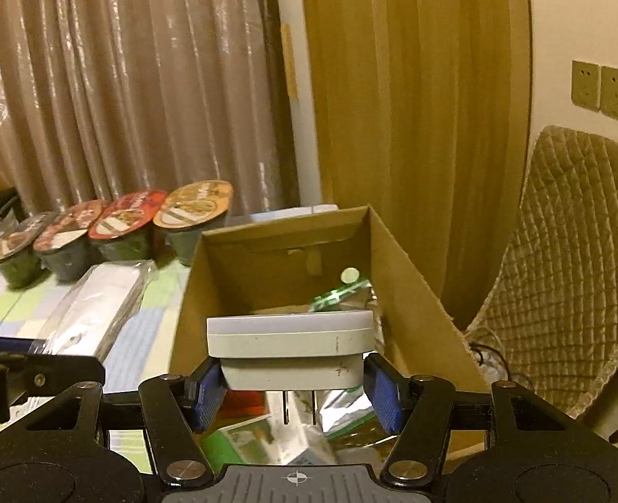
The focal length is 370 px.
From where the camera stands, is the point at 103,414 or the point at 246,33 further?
the point at 246,33

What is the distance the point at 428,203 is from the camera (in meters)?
0.81

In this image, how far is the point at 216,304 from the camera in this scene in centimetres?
45.3

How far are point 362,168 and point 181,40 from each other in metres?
1.05

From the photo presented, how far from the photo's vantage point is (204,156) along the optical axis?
60.57 inches

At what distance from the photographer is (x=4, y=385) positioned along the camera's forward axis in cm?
8.6

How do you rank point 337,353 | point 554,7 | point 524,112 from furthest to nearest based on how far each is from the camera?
point 524,112
point 554,7
point 337,353

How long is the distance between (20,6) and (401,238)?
5.686ft

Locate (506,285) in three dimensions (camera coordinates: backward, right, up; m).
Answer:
(-0.789, 0.457, -0.074)

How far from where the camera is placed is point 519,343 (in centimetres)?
73.4

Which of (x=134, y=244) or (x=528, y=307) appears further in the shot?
(x=528, y=307)

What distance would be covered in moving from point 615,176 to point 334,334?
61.6 cm

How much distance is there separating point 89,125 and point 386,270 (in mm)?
1461

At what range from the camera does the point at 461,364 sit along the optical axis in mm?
247

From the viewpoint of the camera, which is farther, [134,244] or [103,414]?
[134,244]

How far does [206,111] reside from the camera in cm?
143.4

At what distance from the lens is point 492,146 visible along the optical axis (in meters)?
0.76

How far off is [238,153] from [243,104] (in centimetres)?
21.5

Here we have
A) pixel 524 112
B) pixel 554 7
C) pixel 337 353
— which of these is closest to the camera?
pixel 337 353

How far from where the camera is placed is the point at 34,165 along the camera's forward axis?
1.42m

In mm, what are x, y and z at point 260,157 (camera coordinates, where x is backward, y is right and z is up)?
(-1559, -201, 397)

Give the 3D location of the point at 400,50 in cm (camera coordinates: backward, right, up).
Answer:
(-64.6, 17.9, 38.7)

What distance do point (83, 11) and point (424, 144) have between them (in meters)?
1.42
